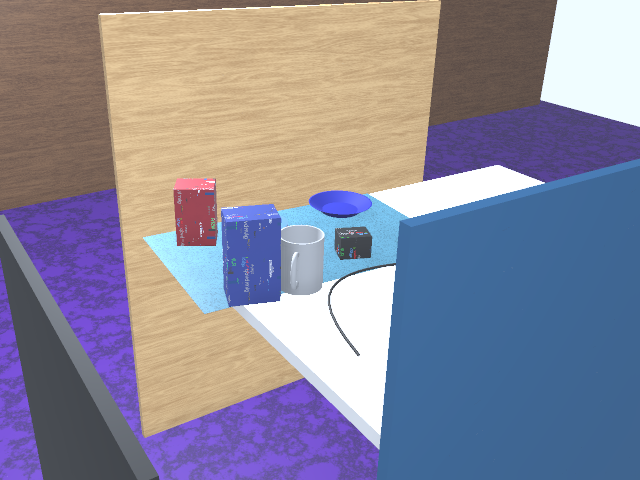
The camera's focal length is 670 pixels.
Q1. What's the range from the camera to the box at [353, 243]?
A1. 1.37 m

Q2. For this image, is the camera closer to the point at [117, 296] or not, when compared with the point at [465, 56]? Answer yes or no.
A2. yes

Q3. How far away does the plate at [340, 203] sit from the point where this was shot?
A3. 1.65 m

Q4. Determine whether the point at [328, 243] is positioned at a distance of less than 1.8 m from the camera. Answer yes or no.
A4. yes

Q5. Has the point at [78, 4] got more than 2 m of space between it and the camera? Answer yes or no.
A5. yes

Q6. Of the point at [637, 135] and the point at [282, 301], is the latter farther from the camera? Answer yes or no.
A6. no

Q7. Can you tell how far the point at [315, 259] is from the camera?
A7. 1.22 m

